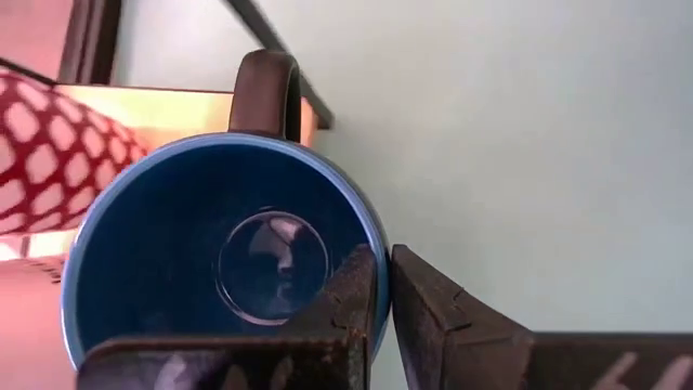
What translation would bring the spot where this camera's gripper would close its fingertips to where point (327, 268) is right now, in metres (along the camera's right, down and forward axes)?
(-0.019, 0.009, 0.034)

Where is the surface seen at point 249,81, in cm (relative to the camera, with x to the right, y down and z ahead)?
(-3.3, -3.9, 11.6)

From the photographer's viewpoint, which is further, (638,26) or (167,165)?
(638,26)

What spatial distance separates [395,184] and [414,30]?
11.6 centimetres

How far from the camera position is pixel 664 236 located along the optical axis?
21.9cm

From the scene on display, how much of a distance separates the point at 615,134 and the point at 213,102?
266 millimetres

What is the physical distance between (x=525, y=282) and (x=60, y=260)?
11.18 inches

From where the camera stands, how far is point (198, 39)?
0.29 meters

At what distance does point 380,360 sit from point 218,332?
149 mm

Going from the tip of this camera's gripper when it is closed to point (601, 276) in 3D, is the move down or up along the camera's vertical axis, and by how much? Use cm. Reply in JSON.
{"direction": "down", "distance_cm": 3.2}

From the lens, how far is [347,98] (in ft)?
0.87

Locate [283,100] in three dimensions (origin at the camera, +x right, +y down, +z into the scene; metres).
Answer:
(-0.022, -0.033, 0.117)

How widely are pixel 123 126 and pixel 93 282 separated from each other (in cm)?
18.2

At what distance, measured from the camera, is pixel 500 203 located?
0.785 ft

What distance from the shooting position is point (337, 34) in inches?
10.65

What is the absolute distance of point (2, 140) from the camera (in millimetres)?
137

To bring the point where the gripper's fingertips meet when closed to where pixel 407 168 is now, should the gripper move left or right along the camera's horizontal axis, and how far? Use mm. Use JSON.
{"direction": "right", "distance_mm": 32}

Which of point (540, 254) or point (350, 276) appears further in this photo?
point (540, 254)

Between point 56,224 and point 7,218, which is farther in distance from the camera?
point 56,224

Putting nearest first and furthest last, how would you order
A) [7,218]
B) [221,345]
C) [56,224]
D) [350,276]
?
[221,345] → [350,276] → [7,218] → [56,224]

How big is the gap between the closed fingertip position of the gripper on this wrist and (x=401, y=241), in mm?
144

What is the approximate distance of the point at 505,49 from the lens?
0.808 ft

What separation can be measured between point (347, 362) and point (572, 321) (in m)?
0.25

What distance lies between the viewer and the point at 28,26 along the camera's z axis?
320 mm

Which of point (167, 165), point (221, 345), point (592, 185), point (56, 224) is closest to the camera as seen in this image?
point (221, 345)

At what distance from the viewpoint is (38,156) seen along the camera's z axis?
15.2 centimetres

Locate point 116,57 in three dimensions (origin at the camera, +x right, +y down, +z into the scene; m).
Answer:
(-0.205, -0.124, 0.305)
